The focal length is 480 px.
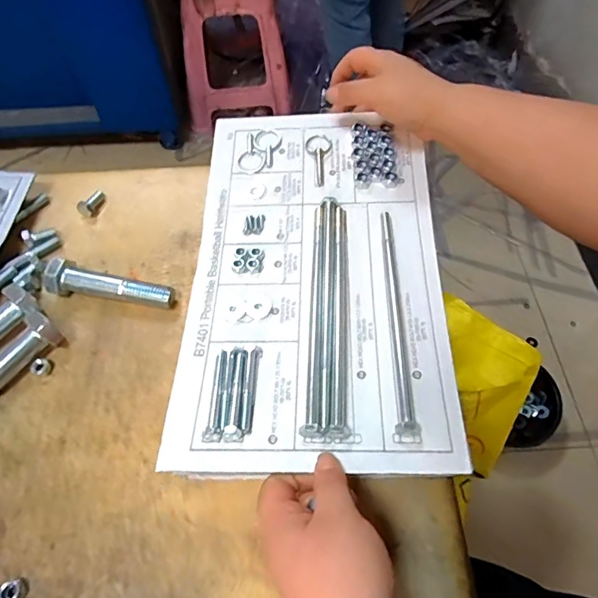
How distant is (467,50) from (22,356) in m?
2.002

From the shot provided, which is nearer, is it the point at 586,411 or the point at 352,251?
the point at 352,251

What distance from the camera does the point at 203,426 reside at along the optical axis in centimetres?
36.6

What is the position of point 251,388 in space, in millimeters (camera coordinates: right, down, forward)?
(-37, 70, 379)

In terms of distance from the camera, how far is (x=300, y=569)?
0.276m

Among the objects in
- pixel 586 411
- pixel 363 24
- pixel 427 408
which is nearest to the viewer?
pixel 427 408

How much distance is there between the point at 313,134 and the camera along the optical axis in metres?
0.523

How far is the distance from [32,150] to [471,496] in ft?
5.562

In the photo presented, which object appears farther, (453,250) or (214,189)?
(453,250)

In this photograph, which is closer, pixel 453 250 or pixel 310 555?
pixel 310 555

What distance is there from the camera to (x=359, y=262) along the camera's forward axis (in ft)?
1.463

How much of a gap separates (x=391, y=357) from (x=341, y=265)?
10.1 centimetres

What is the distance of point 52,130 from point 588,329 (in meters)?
1.742

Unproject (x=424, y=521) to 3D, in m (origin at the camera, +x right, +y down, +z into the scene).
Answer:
(0.098, 0.174, 0.379)

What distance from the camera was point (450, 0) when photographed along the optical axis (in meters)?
1.762

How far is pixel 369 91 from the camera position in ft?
1.475

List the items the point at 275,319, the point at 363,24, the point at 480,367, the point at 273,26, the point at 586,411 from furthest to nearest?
the point at 273,26 → the point at 363,24 → the point at 586,411 → the point at 480,367 → the point at 275,319

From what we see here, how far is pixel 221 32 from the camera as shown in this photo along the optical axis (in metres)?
1.780

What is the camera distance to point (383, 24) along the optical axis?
1664 mm

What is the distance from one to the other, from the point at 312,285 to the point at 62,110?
58.05 inches

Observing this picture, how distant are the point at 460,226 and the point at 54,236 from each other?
3.970ft

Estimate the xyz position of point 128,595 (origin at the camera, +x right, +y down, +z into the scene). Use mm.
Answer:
(-126, 218, 360)

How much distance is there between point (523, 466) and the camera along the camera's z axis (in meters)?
1.065
